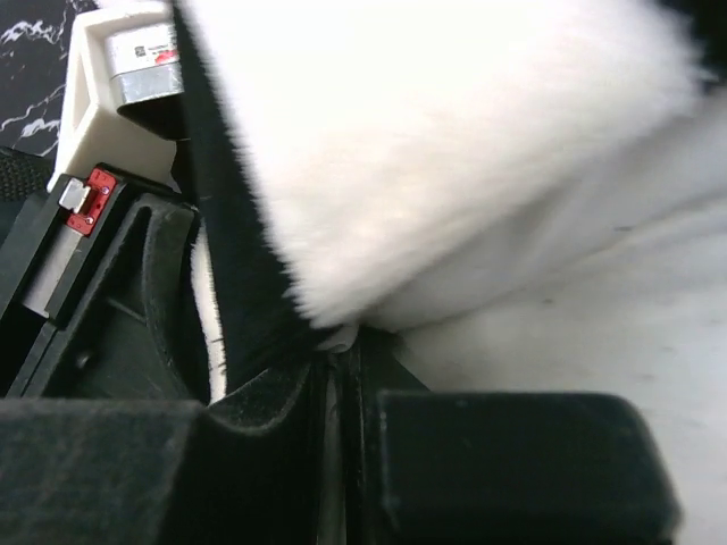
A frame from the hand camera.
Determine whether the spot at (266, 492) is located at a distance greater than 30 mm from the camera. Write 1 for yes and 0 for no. 1
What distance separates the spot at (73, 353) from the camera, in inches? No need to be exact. 6 in
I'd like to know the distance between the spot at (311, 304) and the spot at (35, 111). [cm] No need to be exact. 37 cm
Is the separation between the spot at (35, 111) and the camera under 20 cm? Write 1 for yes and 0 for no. 0
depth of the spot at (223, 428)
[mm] 42 mm
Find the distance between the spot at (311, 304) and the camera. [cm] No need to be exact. 10 cm
